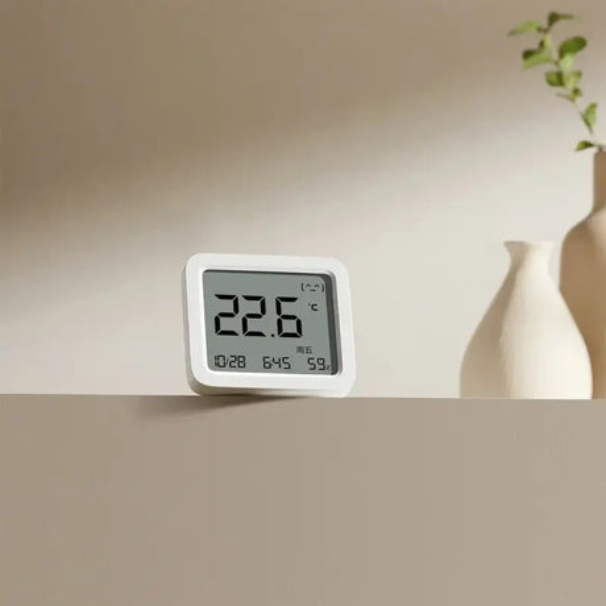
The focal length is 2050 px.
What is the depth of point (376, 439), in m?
1.17
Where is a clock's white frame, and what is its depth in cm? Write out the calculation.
Location: (266, 380)
Opposite edges: (185, 311), (353, 347)
Size in the image = √((353 − 185)² + (347 − 311)²) = 172 px
Actual size ≈ 9.8 cm
Depth = focal length × actual size ÷ size in the image = 2050 × 9.8 ÷ 172 = 116.8 cm
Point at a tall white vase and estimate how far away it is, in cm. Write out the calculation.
Location: (527, 337)
Opposite edges: (523, 397), (531, 243)
Size in the image = √((531 − 523)² + (397 − 243)²) = 154 px
Actual size ≈ 9.5 cm
Depth = focal length × actual size ÷ size in the image = 2050 × 9.5 ÷ 154 = 126.5 cm
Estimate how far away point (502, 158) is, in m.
1.53
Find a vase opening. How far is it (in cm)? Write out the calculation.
Location: (528, 250)
Opposite edges: (507, 250), (551, 250)
Size in the image = 551 − 507 = 44 px
Actual size ≈ 2.7 cm
Depth = focal length × actual size ÷ size in the image = 2050 × 2.7 ÷ 44 = 125.8 cm
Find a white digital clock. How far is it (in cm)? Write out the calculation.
Location: (268, 324)
Opposite edges: (185, 308), (352, 341)
Size in the image = √((352 − 185)² + (341 − 308)²) = 170 px
Actual size ≈ 9.8 cm
Depth = focal length × actual size ÷ size in the image = 2050 × 9.8 ÷ 170 = 118.2 cm
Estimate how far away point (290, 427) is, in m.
1.17
